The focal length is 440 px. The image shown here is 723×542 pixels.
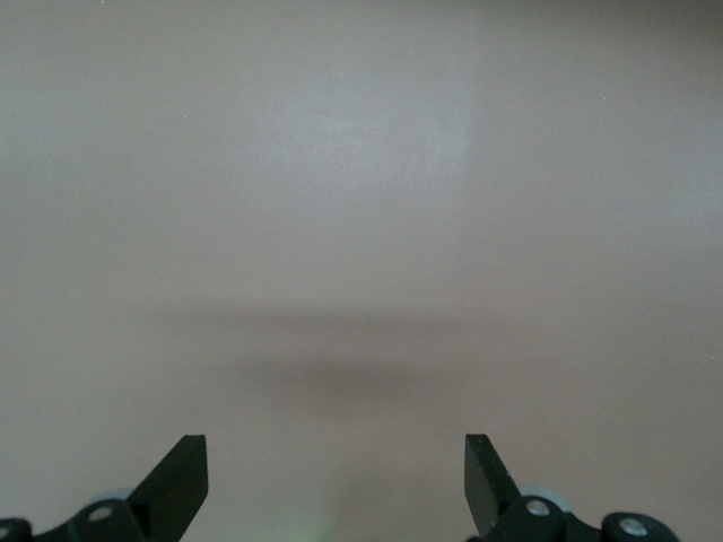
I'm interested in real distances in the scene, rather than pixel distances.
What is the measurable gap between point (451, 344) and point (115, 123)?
0.551 meters

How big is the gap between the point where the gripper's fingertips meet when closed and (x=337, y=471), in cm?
55.3

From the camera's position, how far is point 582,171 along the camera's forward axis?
605 millimetres

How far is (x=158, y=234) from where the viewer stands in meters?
0.600

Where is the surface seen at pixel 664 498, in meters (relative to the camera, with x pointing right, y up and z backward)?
(0.476, -0.354, -0.690)

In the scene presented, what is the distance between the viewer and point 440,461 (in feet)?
2.187

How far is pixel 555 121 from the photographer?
592mm

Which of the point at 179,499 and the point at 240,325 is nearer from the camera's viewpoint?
the point at 179,499

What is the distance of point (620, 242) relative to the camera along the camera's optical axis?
0.623m

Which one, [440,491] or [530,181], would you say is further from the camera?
[440,491]

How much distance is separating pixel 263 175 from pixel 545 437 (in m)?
0.568

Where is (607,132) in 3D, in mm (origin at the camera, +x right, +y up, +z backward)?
(333, 197, -597)

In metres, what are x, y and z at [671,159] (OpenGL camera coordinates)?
(0.428, 0.162, -0.606)

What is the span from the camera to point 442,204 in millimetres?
607

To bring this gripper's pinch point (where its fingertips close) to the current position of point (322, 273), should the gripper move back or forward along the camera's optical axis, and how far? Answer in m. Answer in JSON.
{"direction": "forward", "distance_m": 0.453}

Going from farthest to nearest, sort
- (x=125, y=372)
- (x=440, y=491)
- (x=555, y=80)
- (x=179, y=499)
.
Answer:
(x=440, y=491)
(x=125, y=372)
(x=555, y=80)
(x=179, y=499)

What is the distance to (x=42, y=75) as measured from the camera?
22.11 inches

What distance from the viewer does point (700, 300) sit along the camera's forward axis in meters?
0.641

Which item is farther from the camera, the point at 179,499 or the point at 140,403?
the point at 140,403

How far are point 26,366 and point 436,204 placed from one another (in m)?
0.628

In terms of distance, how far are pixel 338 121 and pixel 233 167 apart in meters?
0.154

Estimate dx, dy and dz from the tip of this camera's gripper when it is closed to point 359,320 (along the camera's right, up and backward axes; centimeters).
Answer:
(0.3, -0.1, -46.5)

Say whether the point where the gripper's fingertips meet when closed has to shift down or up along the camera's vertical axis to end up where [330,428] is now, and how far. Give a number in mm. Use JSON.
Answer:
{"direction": "down", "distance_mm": 166}

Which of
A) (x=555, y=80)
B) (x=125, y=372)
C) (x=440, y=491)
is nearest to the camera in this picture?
(x=555, y=80)

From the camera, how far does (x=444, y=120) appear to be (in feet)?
1.929

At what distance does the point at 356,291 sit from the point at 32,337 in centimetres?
46.5

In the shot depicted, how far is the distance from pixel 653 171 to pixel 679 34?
17.8 centimetres
